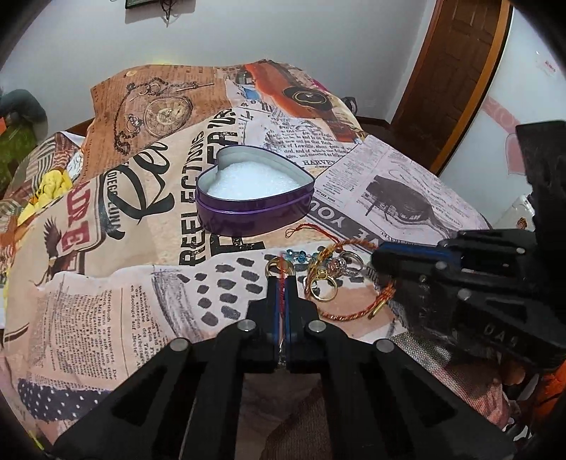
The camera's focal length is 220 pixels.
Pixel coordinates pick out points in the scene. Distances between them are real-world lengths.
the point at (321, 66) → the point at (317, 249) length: 1.679m
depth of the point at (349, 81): 1.466m
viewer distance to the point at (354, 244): 0.182m
